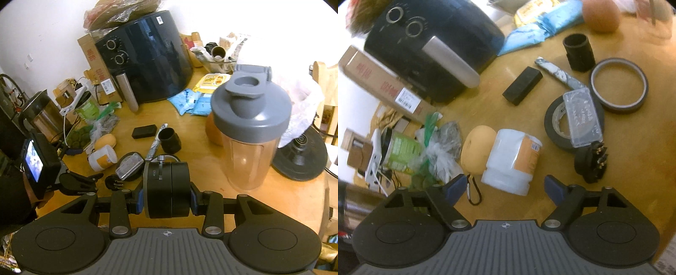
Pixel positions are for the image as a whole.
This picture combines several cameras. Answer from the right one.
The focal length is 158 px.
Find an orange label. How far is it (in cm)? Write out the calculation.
Position in the image: (527, 156)
Endpoints: (522, 171), (533, 141)
Size in pixels = √((533 - 522)² + (171 - 141)²) = 32 px
Actual size ≈ 3.3 cm
Distance from the camera = focal length × actual size / size in pixels = 158 × 3.3 / 32 = 16.3 cm
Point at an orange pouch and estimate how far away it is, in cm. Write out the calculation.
Position in the image: (476, 149)
Endpoints: (469, 172), (485, 125)
Size in pixels = √((485 - 469)² + (172 - 125)²) = 50 px
Actual size ≈ 6.9 cm
Distance from the camera = focal length × actual size / size in pixels = 158 × 6.9 / 50 = 21.8 cm
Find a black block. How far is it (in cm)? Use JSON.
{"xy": [523, 86], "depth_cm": 23.4}
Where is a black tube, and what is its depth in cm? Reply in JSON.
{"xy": [579, 52], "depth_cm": 16.7}
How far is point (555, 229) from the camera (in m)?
0.057
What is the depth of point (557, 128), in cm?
17.6
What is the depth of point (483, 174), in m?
0.164
